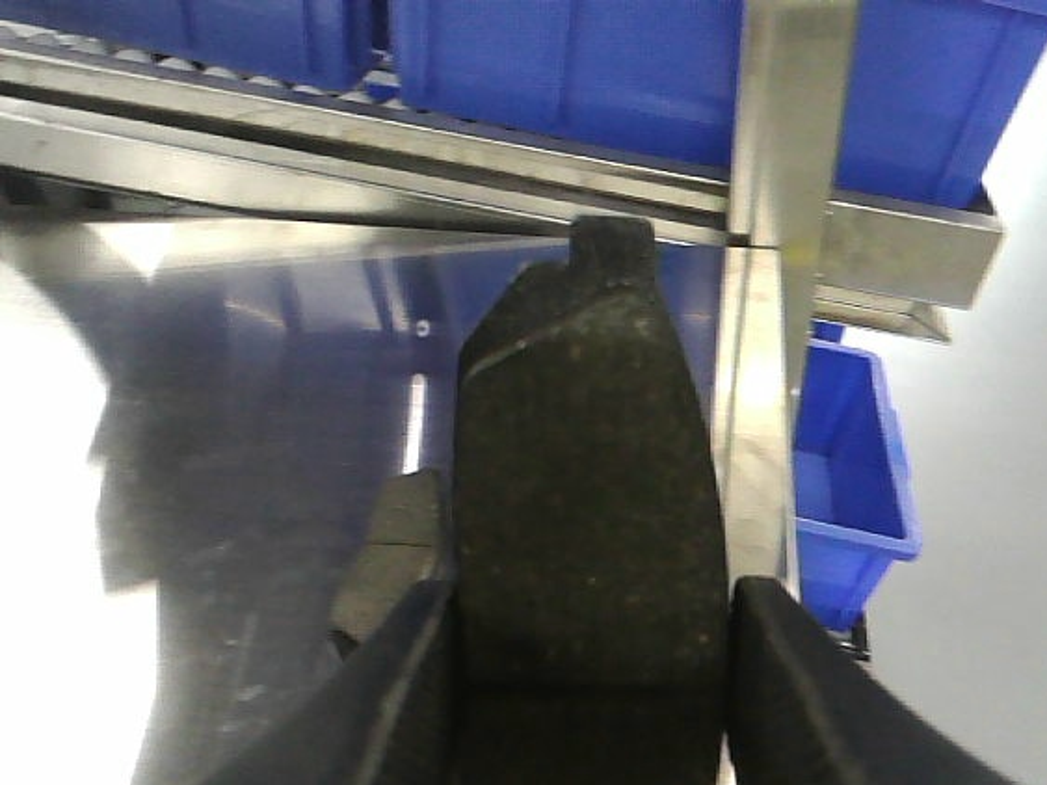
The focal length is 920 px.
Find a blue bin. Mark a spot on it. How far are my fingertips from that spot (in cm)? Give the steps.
Where the fingertips would meet: at (597, 648), depth ≈ 12.0 cm
Blue bin: at (837, 488), depth ≈ 135.2 cm
Forward = object depth − fingertip depth = 135.2 − 12.0 = 123.2 cm
Right of the fingertips ≈ 35.3 cm
Down from the fingertips ≈ 7.2 cm
Distance = √(forward² + right² + down²) = √(123.2² + 35.3² + 7.2²) = 128.4 cm
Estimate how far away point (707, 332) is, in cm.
56.1
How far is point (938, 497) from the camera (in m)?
1.572
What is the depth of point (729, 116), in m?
0.678
